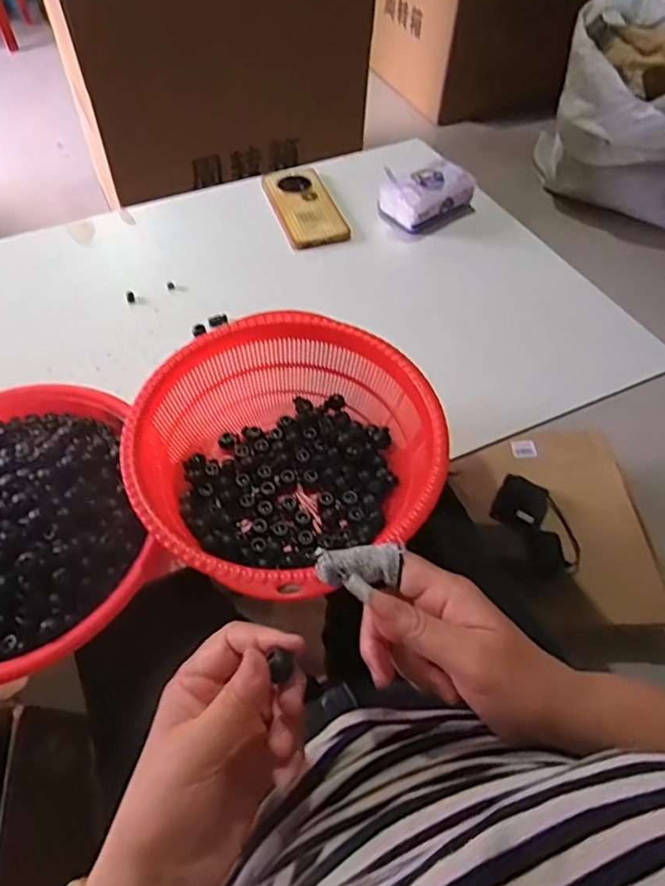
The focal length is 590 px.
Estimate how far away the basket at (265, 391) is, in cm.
47.6
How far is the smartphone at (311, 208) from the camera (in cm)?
77.5
